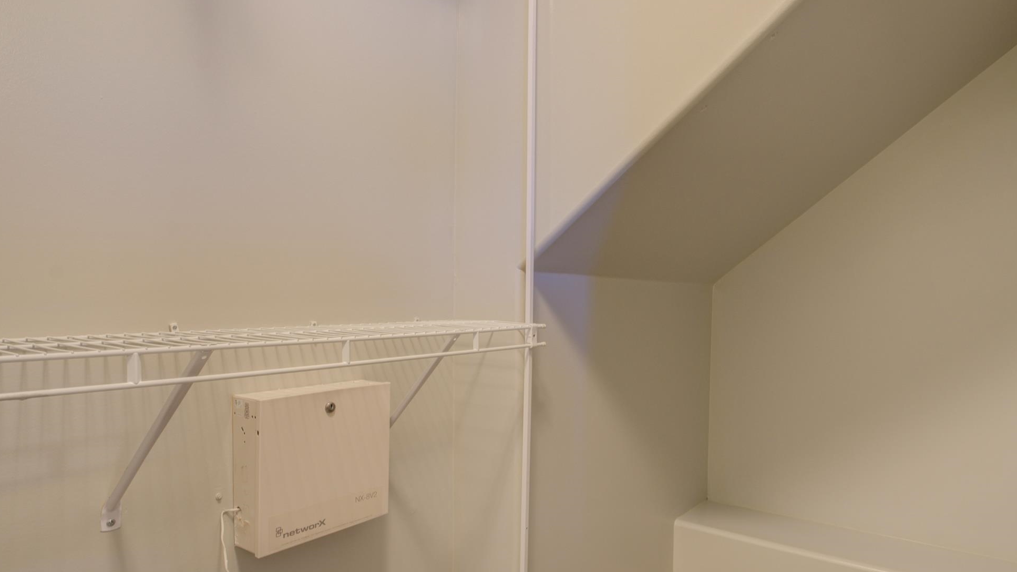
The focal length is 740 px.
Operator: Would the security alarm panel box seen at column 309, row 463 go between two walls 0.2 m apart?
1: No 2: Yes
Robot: 1
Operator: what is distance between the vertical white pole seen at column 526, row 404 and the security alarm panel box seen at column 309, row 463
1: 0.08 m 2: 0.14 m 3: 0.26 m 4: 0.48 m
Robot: 4
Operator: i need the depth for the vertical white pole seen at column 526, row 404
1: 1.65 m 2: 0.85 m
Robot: 1
